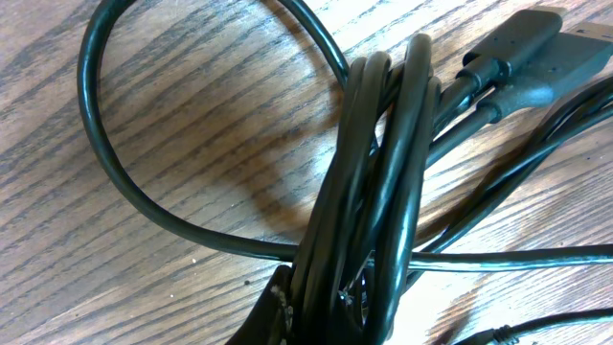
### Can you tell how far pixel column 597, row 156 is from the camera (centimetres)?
Estimated at 14.1 cm.

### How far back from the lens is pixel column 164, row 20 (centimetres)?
Around 9.7 cm.

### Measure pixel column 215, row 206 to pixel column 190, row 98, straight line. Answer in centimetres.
I'd say 4.1 cm.

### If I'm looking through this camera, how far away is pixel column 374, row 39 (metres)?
It's 0.109 m away.

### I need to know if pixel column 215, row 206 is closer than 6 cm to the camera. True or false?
false

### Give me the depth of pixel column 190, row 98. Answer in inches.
It's about 4.2 in away.

